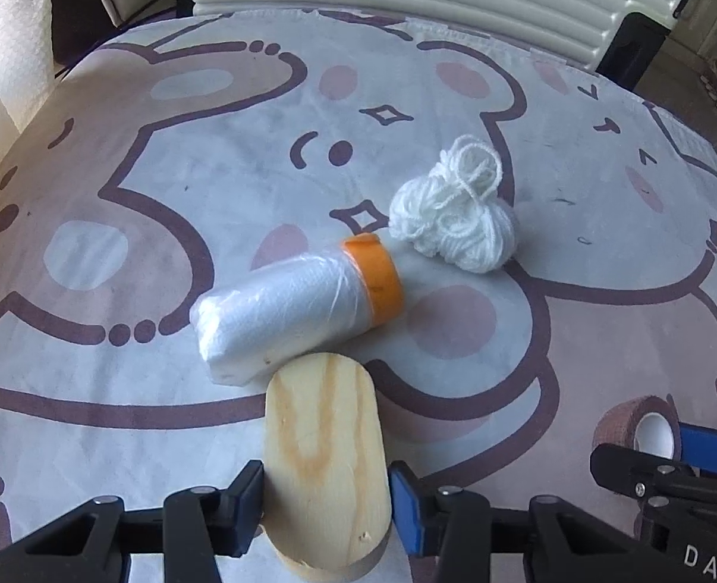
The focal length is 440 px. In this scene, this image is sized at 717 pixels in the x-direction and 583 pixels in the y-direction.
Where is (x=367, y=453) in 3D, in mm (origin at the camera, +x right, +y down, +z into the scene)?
(3, 53, 141)

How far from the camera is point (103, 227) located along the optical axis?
230mm

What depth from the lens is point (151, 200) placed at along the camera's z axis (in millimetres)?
241

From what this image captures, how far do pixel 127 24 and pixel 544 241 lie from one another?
436 millimetres

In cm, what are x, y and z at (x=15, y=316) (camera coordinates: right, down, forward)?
(-19.5, 0.4, 20.0)

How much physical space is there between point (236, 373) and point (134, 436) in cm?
6.2

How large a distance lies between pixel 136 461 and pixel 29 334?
0.334ft

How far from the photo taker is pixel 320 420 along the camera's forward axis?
150 millimetres

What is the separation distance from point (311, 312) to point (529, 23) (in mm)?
372

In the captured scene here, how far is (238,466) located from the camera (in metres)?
0.176

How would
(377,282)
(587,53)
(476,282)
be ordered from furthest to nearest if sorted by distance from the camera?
(587,53) → (476,282) → (377,282)

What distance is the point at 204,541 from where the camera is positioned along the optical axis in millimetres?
72

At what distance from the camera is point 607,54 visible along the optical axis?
360mm

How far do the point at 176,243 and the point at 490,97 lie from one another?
26.0cm

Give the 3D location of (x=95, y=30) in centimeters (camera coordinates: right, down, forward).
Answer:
(-25.3, -28.1, 33.7)

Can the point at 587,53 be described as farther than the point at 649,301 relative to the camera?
Yes

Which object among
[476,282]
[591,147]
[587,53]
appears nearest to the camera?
[476,282]

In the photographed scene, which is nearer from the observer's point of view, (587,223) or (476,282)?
(476,282)

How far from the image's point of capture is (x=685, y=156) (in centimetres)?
35.1

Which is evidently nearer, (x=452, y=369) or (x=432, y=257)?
(x=452, y=369)

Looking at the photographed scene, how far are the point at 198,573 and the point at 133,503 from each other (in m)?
0.132

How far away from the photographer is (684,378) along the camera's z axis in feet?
0.747

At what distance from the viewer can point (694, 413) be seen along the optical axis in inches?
8.54
